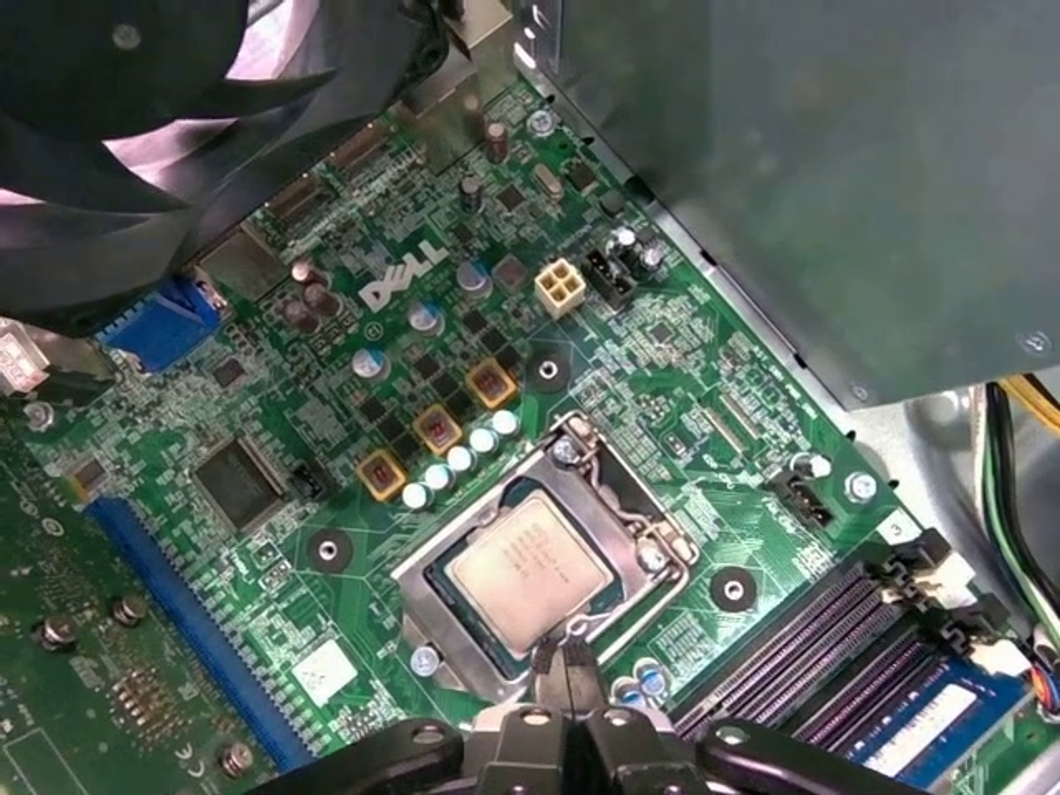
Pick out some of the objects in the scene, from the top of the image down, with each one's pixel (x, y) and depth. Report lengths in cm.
black cooling fan: [134, 134]; 10.0 cm
gray metal box: [881, 178]; 11.5 cm
multicolored wire bundle: [994, 444]; 16.5 cm
green motherboard: [289, 467]; 17.6 cm
blue RAM module: [118, 519]; 16.5 cm
blue RAM module: [958, 704]; 14.5 cm
green motherboard: [1002, 757]; 16.6 cm

